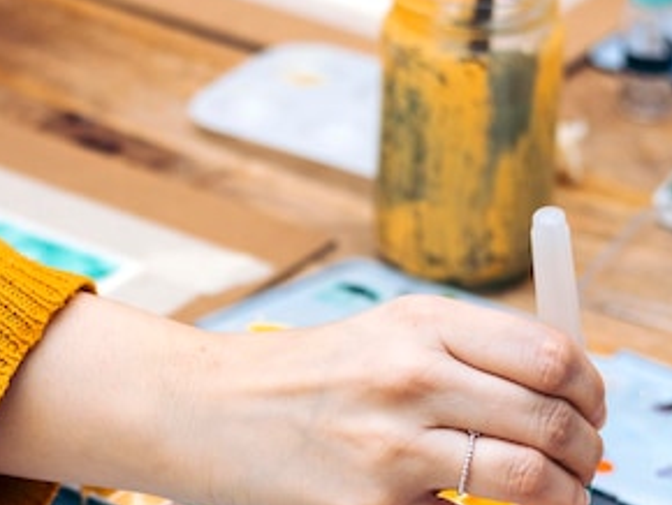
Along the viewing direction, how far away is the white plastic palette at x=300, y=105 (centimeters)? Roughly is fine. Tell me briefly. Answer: In this image, the depth of the white plastic palette at x=300, y=105 is roughly 139 centimeters.
